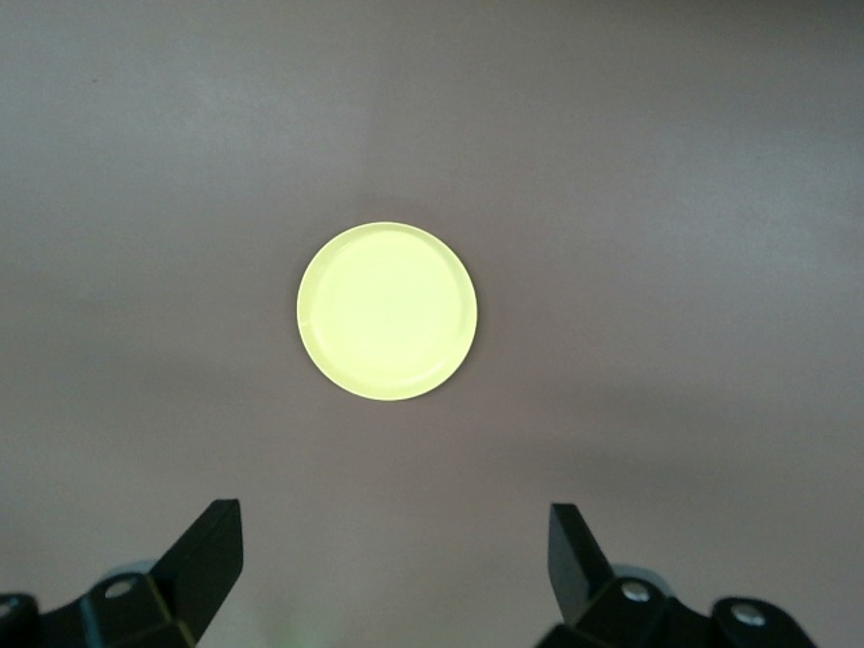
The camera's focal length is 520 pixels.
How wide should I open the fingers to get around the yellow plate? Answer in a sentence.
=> The real width of the yellow plate is roughly 18.5 centimetres.
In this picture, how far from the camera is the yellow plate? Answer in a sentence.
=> From the look of it, the yellow plate is 54.7 centimetres from the camera.
